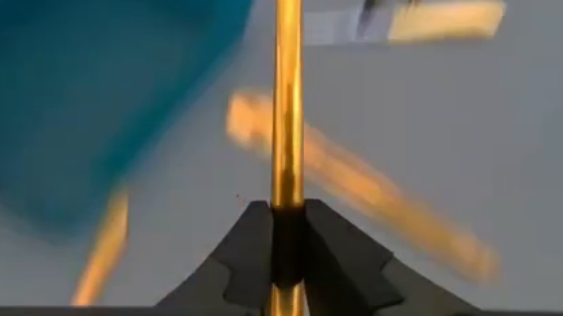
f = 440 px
**Identify the one closer to the camera: point (498, 300) or point (104, 6). Return JSON.**
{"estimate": "point (498, 300)"}

**Identify the one closer to the camera: point (30, 149) or point (442, 180). Return JSON.**
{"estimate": "point (30, 149)"}

**Identify the one closer to the camera: point (359, 207) or point (555, 81). Return JSON.**
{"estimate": "point (359, 207)"}

**How far back from the lens is point (511, 285)? Report lengths in centimetres. Return JSON.**
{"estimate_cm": 31.0}

**What is the direct line distance between point (555, 81) and point (104, 6)? Report lengths in centimetres. Return JSON.**
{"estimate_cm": 40.6}

